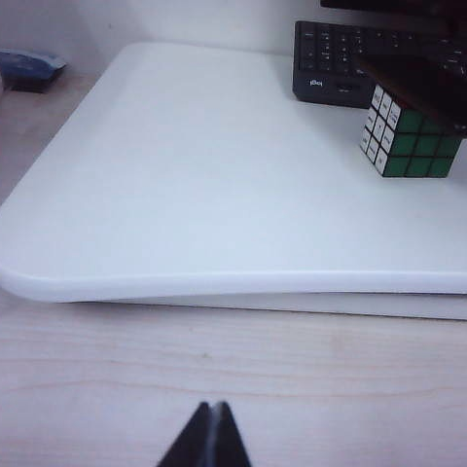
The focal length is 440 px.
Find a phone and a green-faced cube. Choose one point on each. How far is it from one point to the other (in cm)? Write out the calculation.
Phone: at (463, 109), depth ~ 30.6 cm
Green-faced cube: at (405, 145), depth ~ 34.3 cm
Offset in the image plane ~ 3.3 cm
Depth offset = 34.3 - 30.6 = 3.7 cm
Distance = sqrt(offset in the image plane**2 + depth offset**2) = sqrt(3.3**2 + 3.7**2) = 5.0 cm
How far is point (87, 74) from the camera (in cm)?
62.0
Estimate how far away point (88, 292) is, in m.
0.239
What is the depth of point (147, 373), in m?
0.258
